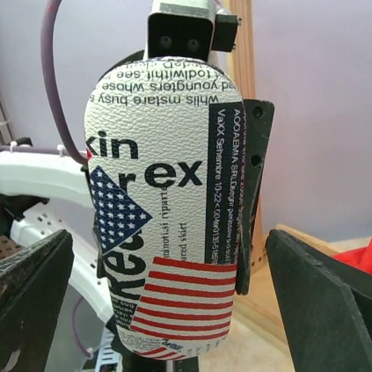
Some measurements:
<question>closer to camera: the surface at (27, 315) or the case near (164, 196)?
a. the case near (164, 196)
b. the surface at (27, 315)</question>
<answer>b.</answer>
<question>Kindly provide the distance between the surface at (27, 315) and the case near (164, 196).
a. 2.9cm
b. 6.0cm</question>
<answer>b.</answer>
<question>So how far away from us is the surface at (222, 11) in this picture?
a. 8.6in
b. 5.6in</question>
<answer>a.</answer>
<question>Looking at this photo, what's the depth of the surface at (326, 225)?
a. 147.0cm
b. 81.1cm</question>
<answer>b.</answer>
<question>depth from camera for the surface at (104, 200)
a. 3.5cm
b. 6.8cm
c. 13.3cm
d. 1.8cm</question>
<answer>c.</answer>
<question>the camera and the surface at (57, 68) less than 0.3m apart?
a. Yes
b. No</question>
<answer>b.</answer>
